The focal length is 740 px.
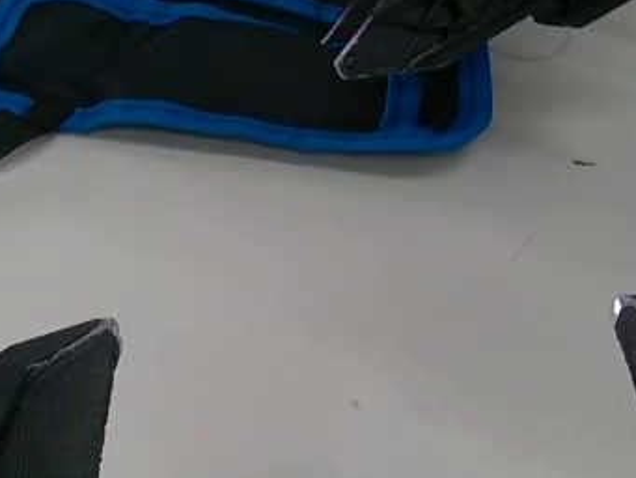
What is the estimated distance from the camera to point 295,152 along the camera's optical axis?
10.00 inches

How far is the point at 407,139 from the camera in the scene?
0.815 ft

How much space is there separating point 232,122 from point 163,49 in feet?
0.157

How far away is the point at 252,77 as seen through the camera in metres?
0.266

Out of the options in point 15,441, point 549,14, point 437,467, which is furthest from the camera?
point 549,14

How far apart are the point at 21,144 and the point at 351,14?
120 mm

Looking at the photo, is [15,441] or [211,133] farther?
[211,133]

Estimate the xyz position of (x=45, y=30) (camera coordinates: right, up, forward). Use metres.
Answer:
(-0.105, 0.080, 0.282)

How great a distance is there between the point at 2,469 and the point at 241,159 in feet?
0.633

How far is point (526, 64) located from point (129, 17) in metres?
0.158

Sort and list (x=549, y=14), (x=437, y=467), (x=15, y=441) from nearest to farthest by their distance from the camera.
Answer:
(x=15, y=441) < (x=437, y=467) < (x=549, y=14)

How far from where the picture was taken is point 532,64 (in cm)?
29.3

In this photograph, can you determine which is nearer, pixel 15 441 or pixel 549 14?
pixel 15 441

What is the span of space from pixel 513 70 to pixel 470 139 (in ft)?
0.187

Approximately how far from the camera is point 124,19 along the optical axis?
0.289 m

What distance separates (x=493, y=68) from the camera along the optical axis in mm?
290

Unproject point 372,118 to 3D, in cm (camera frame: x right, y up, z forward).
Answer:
(1.9, 4.2, 25.7)

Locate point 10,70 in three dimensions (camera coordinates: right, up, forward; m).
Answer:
(-0.114, 0.062, 0.269)

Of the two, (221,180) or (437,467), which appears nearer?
(437,467)

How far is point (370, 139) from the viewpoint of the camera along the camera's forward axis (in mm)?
250

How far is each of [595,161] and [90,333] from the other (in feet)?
0.688

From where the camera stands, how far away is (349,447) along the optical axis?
17.8 centimetres

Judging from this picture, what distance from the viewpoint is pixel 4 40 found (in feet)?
0.913
